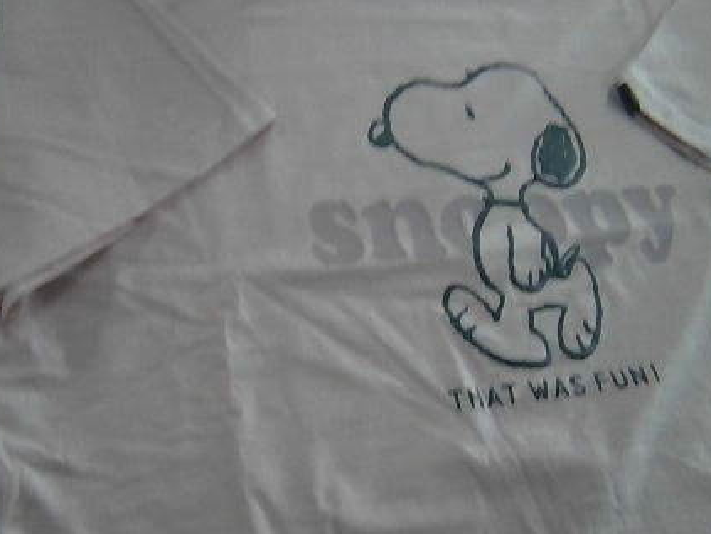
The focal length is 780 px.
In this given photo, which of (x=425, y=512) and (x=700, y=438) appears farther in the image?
(x=700, y=438)

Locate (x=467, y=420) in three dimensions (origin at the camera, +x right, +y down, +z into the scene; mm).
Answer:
(51, 70, 355)

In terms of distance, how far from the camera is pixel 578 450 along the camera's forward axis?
0.367 m

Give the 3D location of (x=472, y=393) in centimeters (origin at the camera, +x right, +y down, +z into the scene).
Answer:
(5.4, 5.8, 36.1)

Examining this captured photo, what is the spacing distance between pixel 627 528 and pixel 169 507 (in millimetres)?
209

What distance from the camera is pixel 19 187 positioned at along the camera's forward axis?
33.1 centimetres

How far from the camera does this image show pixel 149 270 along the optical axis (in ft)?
1.103

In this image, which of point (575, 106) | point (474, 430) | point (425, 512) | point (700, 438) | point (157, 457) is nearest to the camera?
point (157, 457)

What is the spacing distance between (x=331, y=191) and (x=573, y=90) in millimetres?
162

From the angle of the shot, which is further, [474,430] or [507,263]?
[507,263]

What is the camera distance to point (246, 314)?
0.341 metres

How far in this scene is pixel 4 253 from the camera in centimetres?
31.8

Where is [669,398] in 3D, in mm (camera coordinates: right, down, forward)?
(154, 65, 393)

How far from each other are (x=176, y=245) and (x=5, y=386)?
0.093 meters

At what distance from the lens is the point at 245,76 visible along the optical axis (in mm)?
389

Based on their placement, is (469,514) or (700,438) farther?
(700,438)

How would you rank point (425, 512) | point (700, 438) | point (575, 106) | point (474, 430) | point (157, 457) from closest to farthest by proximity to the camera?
1. point (157, 457)
2. point (425, 512)
3. point (474, 430)
4. point (700, 438)
5. point (575, 106)

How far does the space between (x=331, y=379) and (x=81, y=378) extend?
10.6 centimetres

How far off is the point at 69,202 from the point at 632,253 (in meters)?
0.281

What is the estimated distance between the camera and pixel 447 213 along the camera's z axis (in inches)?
15.52

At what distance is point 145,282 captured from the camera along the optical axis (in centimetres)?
33.4

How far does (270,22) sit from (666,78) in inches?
9.23

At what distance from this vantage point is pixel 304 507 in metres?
0.318
